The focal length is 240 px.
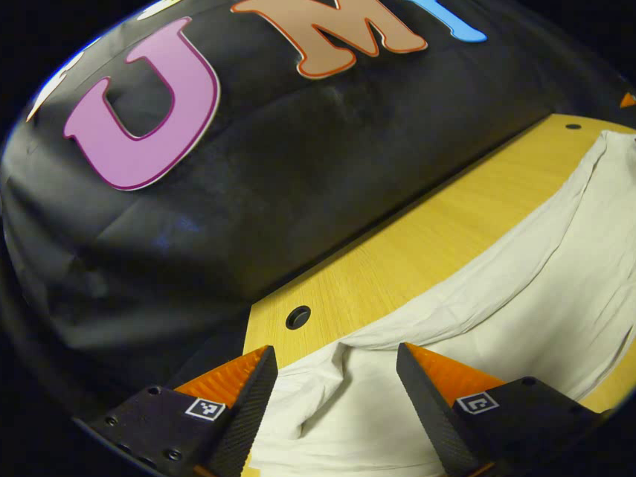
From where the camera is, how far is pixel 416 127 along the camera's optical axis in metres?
0.369

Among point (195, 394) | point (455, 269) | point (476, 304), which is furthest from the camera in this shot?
point (455, 269)

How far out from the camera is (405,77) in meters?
0.320

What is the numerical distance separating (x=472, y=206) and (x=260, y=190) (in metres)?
0.349

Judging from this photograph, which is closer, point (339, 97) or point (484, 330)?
point (484, 330)

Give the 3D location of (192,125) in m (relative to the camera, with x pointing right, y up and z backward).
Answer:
(-0.189, 0.191, -0.280)

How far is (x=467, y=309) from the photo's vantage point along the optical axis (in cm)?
19.2

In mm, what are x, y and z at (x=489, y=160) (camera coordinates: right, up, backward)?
(378, 206, -404)

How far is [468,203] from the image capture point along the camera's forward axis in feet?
1.142

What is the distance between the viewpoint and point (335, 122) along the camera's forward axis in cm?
34.3

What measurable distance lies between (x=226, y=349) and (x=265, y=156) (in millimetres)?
459

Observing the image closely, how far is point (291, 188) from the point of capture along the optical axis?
1.232ft

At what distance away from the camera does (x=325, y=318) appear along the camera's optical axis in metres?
0.331

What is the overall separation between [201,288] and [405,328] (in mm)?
367

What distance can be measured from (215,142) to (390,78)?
12.73 inches

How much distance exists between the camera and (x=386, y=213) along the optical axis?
17.85 inches

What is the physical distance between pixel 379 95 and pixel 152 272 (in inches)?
21.23

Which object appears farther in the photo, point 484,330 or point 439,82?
point 439,82

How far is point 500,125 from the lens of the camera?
37.8cm

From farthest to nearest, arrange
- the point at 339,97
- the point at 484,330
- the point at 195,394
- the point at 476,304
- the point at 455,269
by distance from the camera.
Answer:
the point at 339,97 → the point at 455,269 → the point at 476,304 → the point at 484,330 → the point at 195,394

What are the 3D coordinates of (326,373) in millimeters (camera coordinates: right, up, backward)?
(7, -173, -229)

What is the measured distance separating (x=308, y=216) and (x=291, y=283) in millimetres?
160

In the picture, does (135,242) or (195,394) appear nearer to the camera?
(195,394)
